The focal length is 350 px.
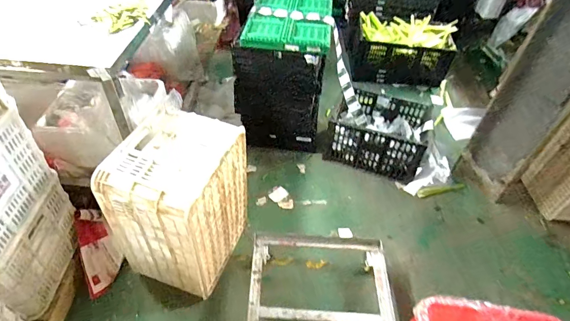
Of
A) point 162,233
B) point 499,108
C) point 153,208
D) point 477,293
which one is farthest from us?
point 499,108

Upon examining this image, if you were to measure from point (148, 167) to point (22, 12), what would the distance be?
74.4cm

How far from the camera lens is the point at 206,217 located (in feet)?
3.646

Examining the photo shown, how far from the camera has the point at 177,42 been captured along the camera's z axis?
6.261 ft

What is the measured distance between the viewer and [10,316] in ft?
3.372

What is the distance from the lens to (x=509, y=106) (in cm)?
174.1

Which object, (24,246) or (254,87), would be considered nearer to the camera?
(24,246)

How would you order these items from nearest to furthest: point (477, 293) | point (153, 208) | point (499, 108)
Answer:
point (153, 208), point (477, 293), point (499, 108)

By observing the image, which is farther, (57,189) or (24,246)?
(57,189)

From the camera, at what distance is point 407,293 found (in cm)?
149.2

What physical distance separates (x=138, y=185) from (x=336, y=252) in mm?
877

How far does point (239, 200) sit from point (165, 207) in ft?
1.596

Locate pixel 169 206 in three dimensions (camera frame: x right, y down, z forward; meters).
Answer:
(-0.319, 0.126, 0.956)

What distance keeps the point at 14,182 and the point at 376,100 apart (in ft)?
5.620

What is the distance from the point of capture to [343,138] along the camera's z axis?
1.882 m

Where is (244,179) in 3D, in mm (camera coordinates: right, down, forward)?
(-165, 76, 1397)

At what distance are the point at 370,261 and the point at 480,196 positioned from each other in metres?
0.821

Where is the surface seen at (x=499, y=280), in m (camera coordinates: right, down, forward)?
(0.921, 0.518, 1.584)

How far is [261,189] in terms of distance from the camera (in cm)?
179.9

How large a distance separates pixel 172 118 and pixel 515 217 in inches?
66.42

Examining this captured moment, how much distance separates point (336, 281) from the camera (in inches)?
58.22

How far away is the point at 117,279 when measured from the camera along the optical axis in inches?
55.84
